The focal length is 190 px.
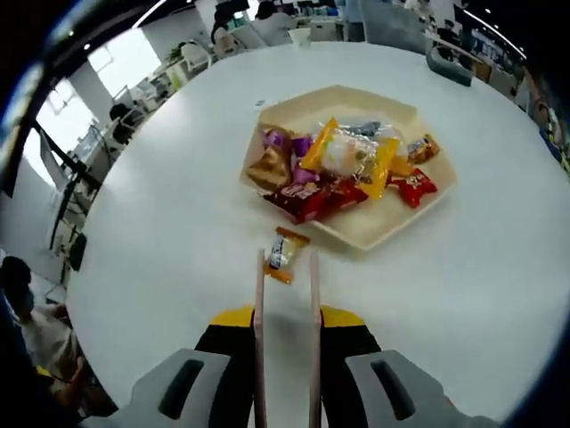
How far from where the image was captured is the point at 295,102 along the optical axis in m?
0.20

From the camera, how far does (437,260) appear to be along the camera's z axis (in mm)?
120

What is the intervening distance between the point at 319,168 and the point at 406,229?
92 millimetres

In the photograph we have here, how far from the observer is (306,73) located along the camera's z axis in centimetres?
31.1

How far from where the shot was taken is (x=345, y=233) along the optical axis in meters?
0.14

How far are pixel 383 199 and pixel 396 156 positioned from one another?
4.5cm

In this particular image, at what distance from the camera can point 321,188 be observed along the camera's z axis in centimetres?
12.8

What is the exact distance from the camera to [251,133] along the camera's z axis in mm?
237

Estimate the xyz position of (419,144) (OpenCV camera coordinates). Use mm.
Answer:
(134, -77, 147)

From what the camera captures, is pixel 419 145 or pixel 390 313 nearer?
pixel 390 313

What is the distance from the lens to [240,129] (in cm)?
24.8

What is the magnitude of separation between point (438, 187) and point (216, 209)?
8.80 inches

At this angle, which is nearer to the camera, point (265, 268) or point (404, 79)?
point (265, 268)

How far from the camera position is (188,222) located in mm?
190

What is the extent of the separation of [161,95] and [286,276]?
4506 mm

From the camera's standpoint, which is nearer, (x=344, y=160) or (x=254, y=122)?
(x=344, y=160)

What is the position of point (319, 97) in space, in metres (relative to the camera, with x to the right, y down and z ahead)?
(0.040, -0.160, 0.206)

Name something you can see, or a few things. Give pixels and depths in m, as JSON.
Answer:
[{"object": "small orange-and-white wrapped snack", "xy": [285, 253], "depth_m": 0.144}]
